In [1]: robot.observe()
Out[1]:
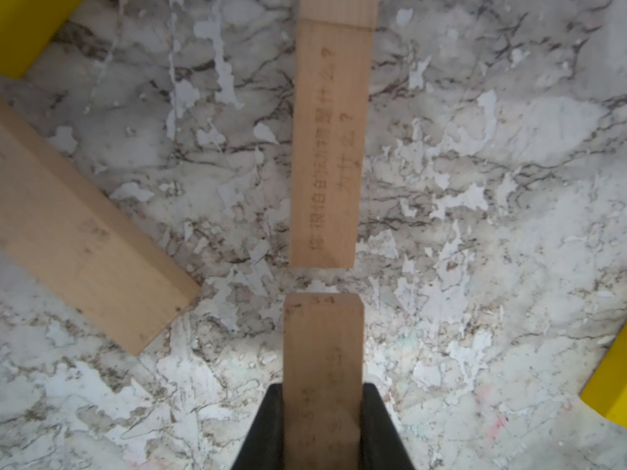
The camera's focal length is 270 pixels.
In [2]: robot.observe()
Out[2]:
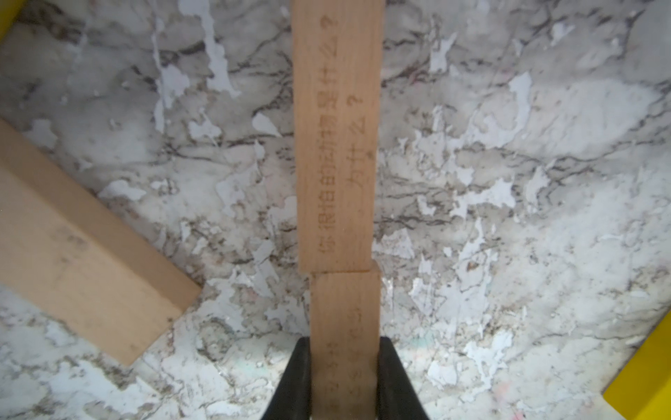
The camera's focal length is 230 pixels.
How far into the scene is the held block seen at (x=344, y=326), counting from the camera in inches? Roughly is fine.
3 inches

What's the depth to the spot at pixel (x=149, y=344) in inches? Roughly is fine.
3 inches

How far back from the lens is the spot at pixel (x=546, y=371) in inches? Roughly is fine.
5 inches

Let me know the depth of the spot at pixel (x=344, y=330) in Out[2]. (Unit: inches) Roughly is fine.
3 inches

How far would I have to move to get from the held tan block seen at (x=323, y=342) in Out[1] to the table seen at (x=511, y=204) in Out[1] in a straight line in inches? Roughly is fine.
4 inches

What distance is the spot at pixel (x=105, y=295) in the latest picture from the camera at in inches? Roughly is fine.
3 inches

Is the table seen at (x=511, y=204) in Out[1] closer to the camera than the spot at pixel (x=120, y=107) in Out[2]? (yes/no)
no

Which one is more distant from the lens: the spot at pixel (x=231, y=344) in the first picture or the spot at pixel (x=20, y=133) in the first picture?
the spot at pixel (x=231, y=344) in the first picture

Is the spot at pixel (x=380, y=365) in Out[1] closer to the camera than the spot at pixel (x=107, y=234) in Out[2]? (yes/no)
no

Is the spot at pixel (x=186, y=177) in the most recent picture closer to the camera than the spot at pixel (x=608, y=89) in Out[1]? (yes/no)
yes

